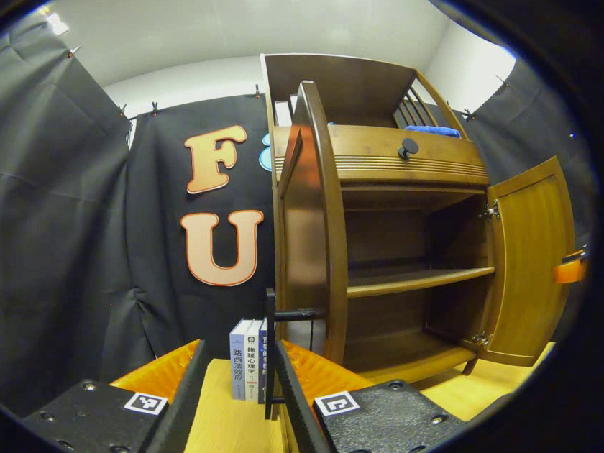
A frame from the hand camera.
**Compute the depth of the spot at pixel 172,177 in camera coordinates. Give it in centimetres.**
The spot at pixel 172,177 sits about 81.1 centimetres away.

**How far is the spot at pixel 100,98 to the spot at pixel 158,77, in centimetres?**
Close to 75.9 centimetres.

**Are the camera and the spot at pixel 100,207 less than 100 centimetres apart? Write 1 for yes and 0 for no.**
1

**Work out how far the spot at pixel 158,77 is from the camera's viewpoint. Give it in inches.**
Approximately 39.6 inches.

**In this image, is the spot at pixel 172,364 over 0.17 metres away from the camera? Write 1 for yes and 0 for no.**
0

